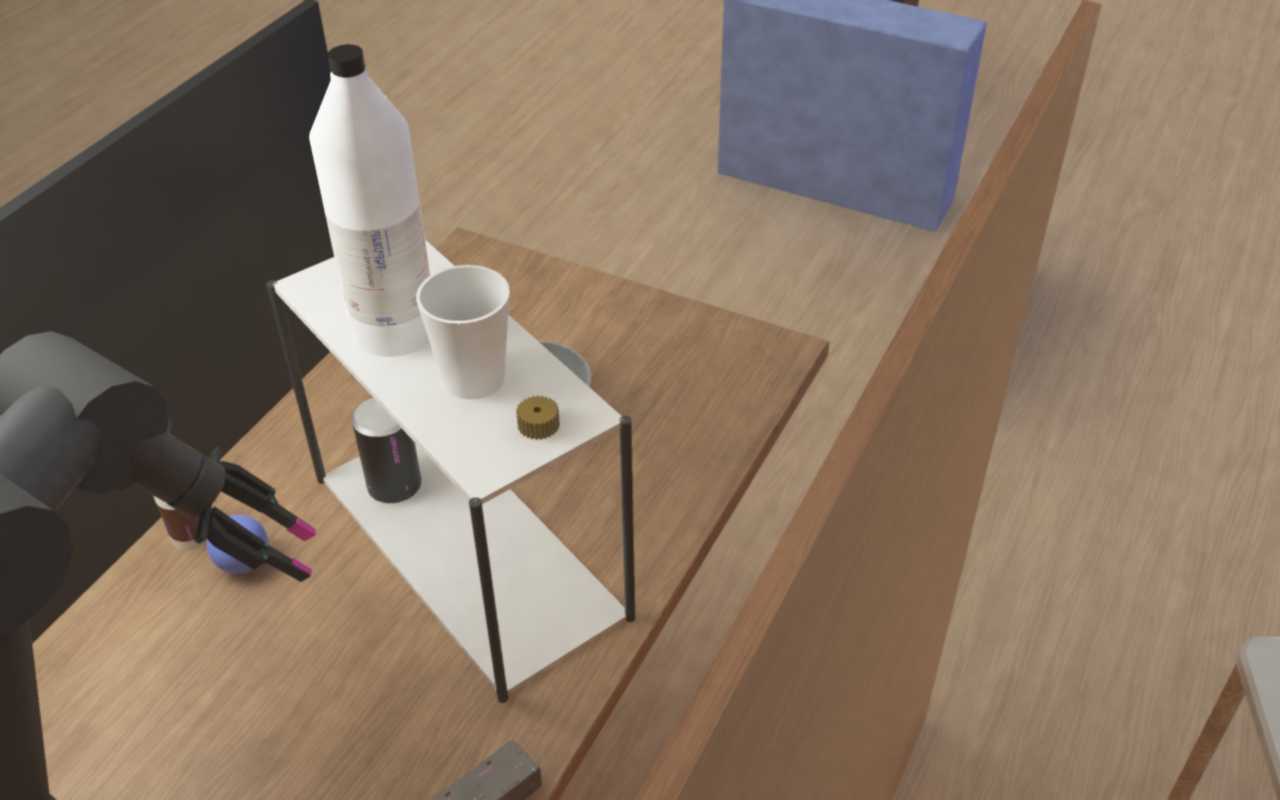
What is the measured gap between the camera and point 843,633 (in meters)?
1.070

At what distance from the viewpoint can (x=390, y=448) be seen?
1.510m

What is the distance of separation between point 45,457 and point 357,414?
0.496m

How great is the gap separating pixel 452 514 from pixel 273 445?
0.270 meters

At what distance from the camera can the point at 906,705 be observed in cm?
182.2

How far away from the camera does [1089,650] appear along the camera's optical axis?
2344 millimetres

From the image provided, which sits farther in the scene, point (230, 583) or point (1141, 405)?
point (1141, 405)

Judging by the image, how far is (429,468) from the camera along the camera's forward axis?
161.8cm

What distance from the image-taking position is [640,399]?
1.716 m

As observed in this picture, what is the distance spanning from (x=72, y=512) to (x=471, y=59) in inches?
97.49

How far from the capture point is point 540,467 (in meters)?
1.208

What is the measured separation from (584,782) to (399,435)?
90.0 cm

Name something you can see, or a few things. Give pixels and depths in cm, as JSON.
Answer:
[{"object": "can", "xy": [385, 454], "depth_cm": 151.4}, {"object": "gear", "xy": [538, 417], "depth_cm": 122.4}]

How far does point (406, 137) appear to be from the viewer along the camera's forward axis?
46.73 inches

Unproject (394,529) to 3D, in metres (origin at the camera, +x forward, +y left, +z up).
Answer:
(1.547, 0.288, -0.152)

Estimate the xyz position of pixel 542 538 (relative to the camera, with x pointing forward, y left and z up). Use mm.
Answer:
(1535, 113, -161)

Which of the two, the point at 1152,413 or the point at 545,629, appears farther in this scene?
the point at 1152,413

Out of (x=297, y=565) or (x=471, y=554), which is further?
(x=471, y=554)
